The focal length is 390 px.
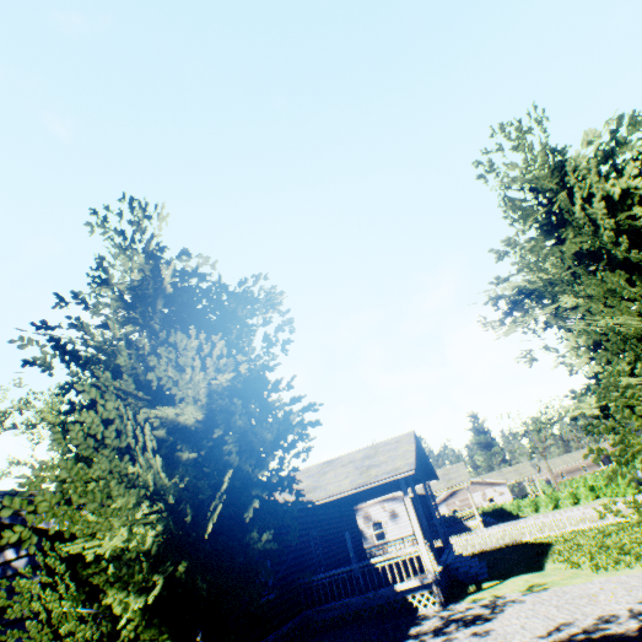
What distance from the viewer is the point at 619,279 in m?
4.21

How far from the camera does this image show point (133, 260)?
5.92 metres

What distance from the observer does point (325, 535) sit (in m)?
18.7

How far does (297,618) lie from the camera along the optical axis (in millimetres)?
13480

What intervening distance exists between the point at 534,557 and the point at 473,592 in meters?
5.58

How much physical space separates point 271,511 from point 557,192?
18.1 ft

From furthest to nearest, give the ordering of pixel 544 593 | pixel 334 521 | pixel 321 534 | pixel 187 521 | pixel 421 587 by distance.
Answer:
pixel 334 521
pixel 321 534
pixel 421 587
pixel 544 593
pixel 187 521

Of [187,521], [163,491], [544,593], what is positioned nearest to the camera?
[187,521]

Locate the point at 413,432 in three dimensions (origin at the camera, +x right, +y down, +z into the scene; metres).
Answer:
(4.67, 5.70, 19.58)

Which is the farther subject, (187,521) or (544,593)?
(544,593)

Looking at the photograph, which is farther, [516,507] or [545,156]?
[516,507]

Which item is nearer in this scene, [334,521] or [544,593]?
[544,593]

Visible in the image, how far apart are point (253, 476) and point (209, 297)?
9.69ft

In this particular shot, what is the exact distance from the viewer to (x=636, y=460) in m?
68.4

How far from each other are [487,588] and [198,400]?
1488 centimetres

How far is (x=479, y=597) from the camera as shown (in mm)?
12909

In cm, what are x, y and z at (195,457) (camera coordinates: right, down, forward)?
(-153, 168, 489)

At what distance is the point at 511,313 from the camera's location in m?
5.84

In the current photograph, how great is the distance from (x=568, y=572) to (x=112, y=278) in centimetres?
1704

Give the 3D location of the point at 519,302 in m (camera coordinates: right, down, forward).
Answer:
(2.98, -0.26, 5.73)

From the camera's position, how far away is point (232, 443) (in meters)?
4.36

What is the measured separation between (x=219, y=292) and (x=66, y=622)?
169 inches

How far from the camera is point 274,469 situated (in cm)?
461
